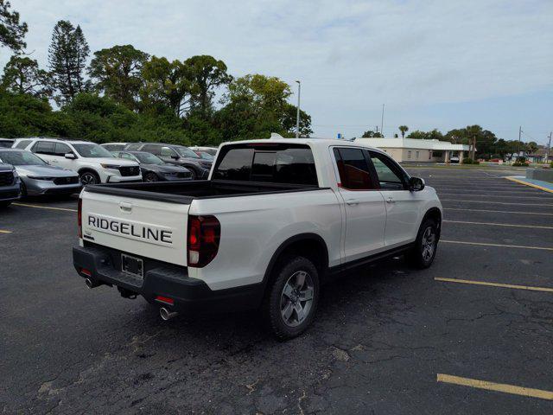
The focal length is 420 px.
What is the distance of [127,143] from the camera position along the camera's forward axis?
20109 mm

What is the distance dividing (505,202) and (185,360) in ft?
49.5

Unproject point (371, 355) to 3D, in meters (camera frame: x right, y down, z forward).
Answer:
(0.80, 1.25, 3.55)

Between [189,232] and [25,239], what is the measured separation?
593cm

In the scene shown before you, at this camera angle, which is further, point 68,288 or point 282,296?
point 68,288

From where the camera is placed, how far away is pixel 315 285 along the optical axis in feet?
13.1

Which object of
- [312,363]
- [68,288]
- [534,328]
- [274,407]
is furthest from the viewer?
[68,288]

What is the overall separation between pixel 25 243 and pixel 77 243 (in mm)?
838

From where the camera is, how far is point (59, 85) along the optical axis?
58.0 metres

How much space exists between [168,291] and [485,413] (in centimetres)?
232

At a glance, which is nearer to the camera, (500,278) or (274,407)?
(274,407)

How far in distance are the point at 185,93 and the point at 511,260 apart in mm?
47009

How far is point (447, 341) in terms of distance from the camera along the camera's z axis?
3826 millimetres

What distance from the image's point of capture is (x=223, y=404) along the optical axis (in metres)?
2.84

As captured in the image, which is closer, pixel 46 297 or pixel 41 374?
pixel 41 374

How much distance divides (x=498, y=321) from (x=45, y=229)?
798 cm

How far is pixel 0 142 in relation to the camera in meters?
14.2

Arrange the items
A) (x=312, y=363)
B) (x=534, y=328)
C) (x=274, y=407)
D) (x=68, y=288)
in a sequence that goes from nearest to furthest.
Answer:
(x=274, y=407)
(x=312, y=363)
(x=534, y=328)
(x=68, y=288)

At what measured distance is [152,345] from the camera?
3.66 metres

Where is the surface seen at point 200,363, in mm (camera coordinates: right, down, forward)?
(-613, 1250, 3377)

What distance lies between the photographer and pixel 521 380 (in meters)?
3.19

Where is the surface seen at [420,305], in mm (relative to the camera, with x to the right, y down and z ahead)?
(1615, 1101, 4730)

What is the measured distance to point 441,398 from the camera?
2955mm
